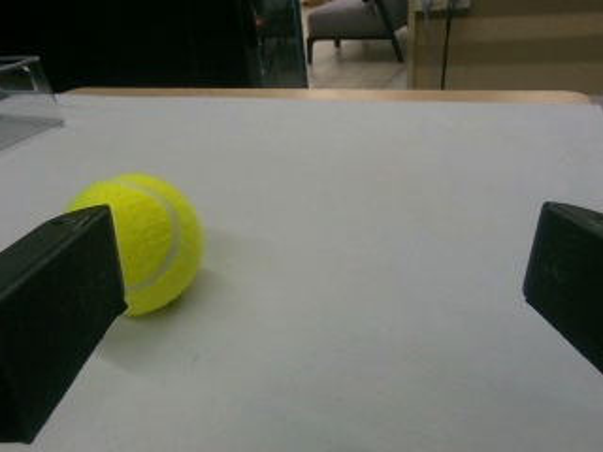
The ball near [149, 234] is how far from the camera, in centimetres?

About 17 cm from the camera.

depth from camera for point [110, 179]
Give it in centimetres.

Its depth is about 19 cm.

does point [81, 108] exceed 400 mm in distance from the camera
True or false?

True

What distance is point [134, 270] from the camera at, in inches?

Somewhere near 7 in.

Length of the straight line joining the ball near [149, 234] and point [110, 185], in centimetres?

It's about 3 cm.

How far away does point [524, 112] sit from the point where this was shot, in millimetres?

Estimated at 334 mm.

